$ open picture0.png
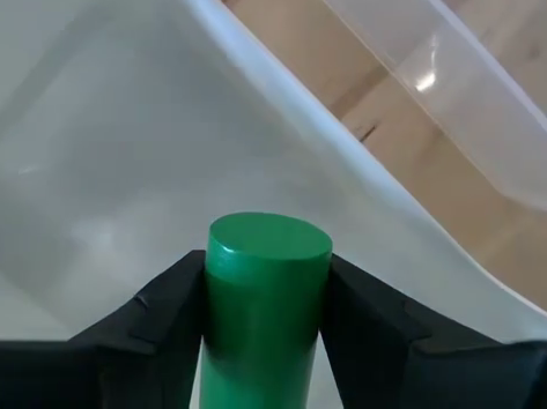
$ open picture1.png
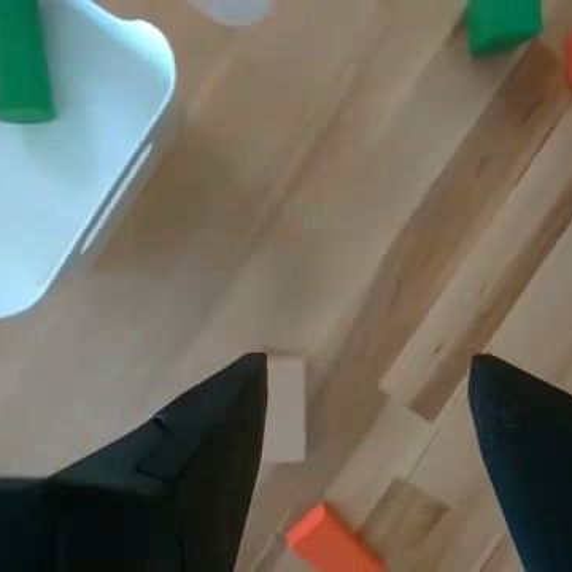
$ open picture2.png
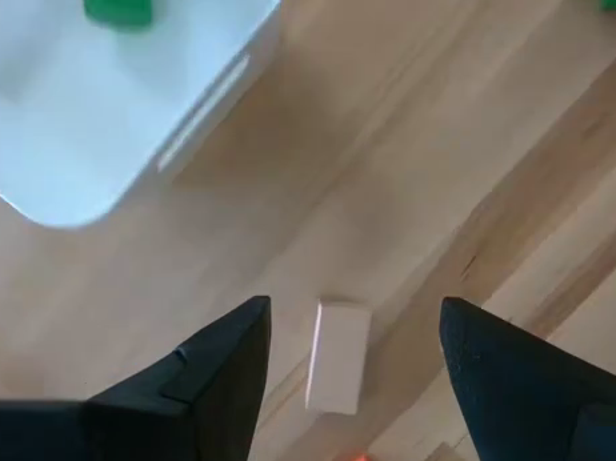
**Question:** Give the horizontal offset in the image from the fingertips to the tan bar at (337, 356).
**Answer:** 0.3 cm left

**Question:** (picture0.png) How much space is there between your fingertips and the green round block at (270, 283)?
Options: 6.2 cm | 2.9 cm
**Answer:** 2.9 cm

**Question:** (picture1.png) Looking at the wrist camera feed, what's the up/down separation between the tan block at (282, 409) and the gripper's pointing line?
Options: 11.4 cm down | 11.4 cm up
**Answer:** 11.4 cm down

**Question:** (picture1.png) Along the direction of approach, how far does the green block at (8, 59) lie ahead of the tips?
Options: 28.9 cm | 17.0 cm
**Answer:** 17.0 cm

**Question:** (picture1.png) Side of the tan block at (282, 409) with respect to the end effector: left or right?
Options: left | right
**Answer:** left

